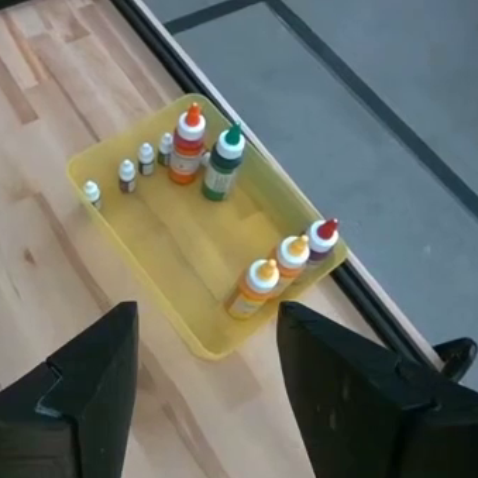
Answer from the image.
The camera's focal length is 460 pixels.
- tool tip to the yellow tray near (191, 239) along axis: 0.398 metres
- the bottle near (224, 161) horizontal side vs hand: right
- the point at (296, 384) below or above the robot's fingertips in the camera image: below
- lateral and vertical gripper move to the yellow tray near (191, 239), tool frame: right by 0.009 metres, then down by 0.120 metres
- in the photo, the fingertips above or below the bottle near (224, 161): below
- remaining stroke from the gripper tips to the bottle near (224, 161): 0.383 metres
